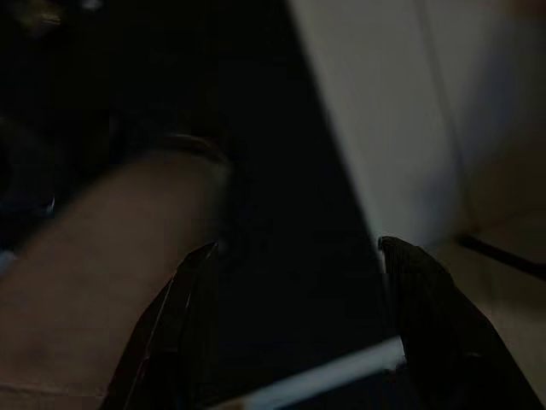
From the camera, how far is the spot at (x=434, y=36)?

60.0 cm

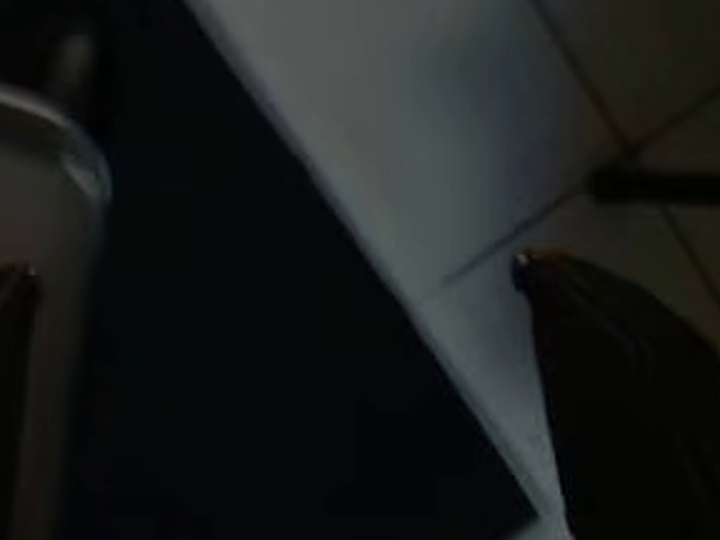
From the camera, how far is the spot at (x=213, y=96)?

63.5 cm

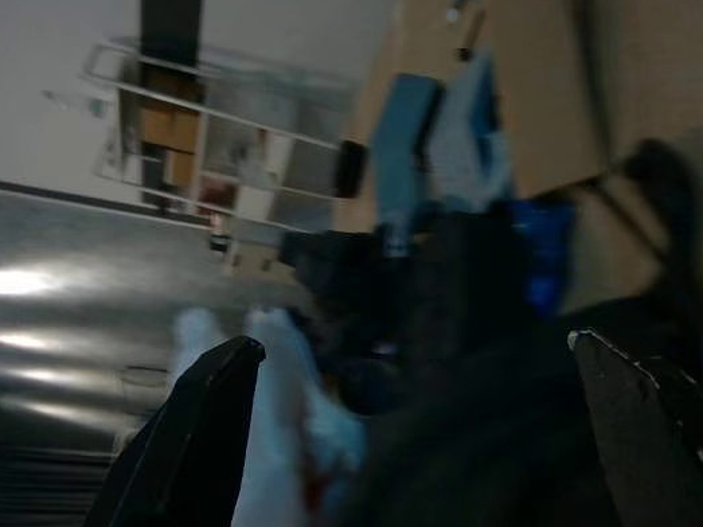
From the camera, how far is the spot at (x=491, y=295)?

22.1 cm

